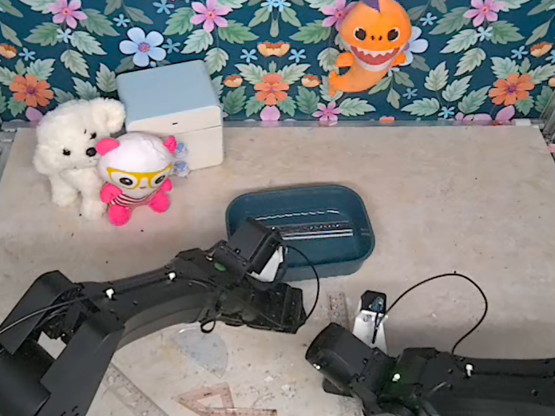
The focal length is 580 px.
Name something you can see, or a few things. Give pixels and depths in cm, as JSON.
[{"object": "orange shark plush toy", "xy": [376, 30], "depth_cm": 98.3}, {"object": "pink triangle set square", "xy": [226, 415], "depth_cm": 85.7}, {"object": "pink white plush doll", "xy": [137, 168], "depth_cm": 95.4}, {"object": "white fluffy plush dog", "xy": [68, 134], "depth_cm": 94.9}, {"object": "white blue storage box", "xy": [180, 101], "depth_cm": 104.3}]
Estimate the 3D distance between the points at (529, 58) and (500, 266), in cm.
42.1
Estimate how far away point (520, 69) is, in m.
1.17
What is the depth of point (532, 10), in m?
1.06
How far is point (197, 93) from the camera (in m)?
1.06
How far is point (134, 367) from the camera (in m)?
0.91
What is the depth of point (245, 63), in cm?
115.4
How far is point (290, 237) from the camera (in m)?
1.05
